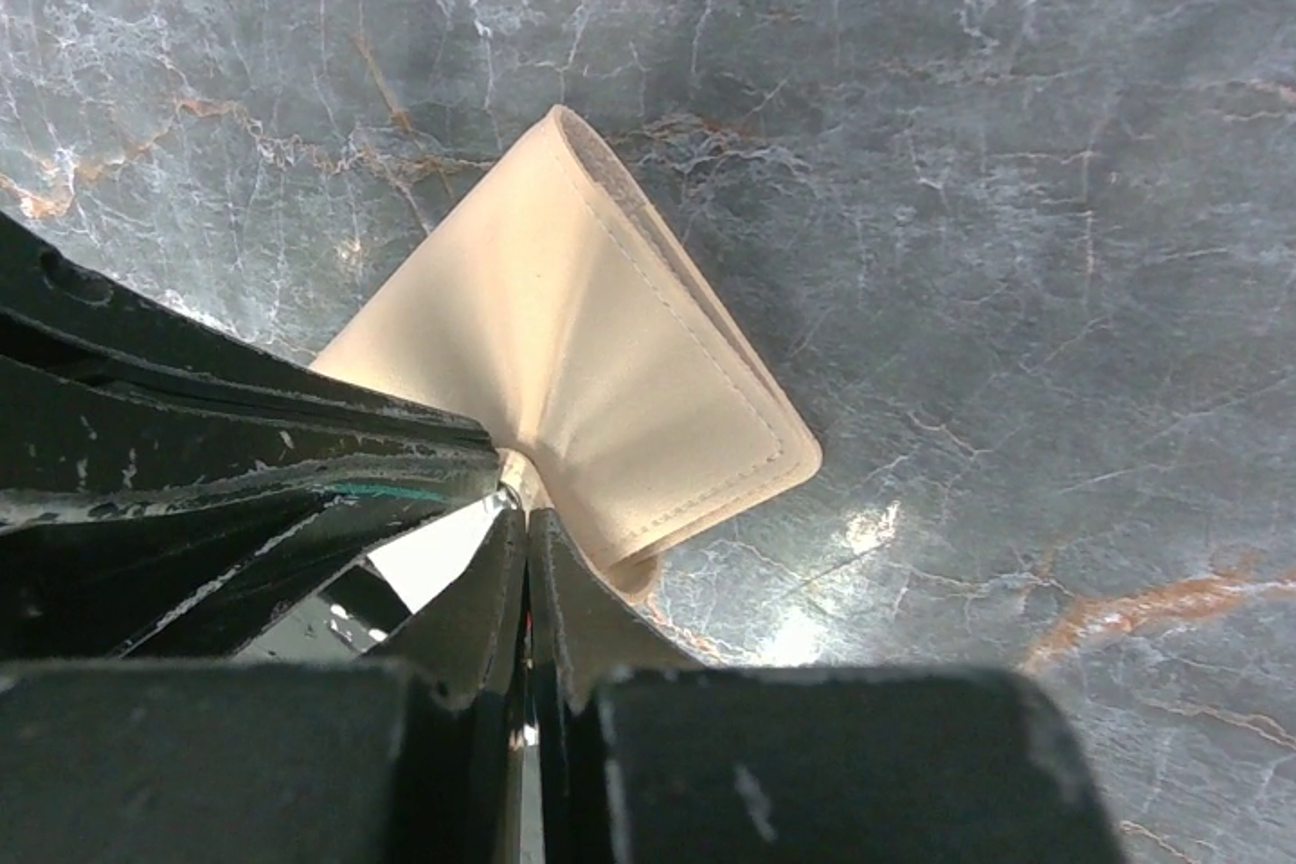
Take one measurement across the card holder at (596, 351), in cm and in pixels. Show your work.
Real span ≈ 7.8 cm
Opposite edges: (433, 230), (735, 513)
Span in the image = √((735 - 433)² + (513 - 230)²) = 414 px
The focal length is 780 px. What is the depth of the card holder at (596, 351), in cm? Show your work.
Depth = focal length · real span / span in the image = 780 · 7.8 / 414 = 14.7 cm
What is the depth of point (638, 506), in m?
0.149
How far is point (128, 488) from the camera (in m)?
0.088
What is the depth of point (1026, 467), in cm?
12.8
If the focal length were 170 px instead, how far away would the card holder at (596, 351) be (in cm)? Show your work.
Depth = focal length · real span / span in the image = 170 · 7.8 / 414 = 3.2 cm
